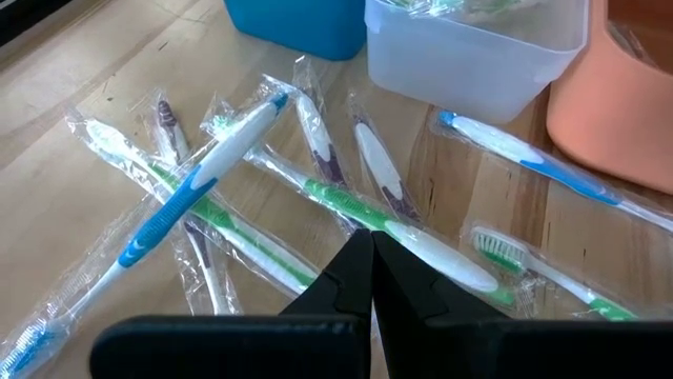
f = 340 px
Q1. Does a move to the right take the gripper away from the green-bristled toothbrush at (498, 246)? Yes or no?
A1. no

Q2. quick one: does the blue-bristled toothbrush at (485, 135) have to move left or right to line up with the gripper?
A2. left

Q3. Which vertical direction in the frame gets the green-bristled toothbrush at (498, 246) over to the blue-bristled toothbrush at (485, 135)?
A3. up

